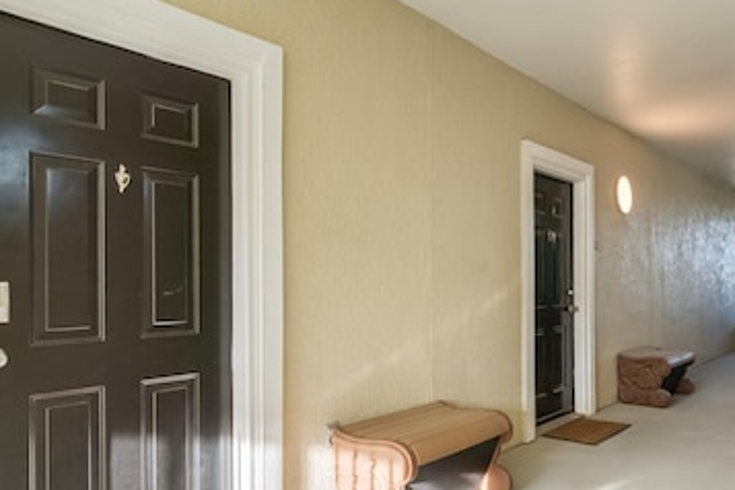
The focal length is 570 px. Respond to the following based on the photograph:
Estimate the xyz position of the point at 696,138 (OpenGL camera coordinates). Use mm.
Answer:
(3458, 1118, -5507)

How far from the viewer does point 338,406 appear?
2689mm

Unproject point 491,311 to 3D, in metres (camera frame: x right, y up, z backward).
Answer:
(0.83, -0.44, -3.65)

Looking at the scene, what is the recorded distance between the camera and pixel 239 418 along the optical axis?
2.37 metres

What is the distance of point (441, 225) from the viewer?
3298mm

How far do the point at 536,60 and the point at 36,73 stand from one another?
2887mm

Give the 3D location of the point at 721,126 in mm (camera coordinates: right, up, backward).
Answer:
(3400, 1142, -5007)

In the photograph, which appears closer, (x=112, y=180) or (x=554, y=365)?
(x=112, y=180)

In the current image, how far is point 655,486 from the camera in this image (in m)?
2.86

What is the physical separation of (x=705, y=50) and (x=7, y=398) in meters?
3.95

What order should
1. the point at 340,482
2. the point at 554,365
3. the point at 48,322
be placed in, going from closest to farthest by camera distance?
the point at 48,322 → the point at 340,482 → the point at 554,365

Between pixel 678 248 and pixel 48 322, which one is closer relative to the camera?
pixel 48 322

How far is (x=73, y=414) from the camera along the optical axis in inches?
80.6

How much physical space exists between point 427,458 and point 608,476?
1.38 metres

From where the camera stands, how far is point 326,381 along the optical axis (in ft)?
8.67

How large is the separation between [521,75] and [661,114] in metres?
1.67

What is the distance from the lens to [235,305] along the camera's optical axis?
2419 mm

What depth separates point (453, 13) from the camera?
3226 mm

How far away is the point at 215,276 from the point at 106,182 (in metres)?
0.52

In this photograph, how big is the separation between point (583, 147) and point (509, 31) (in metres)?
1.67

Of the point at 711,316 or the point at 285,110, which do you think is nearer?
the point at 285,110

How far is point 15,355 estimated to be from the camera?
1.96 m

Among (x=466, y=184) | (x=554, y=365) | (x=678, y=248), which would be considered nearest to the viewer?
(x=466, y=184)
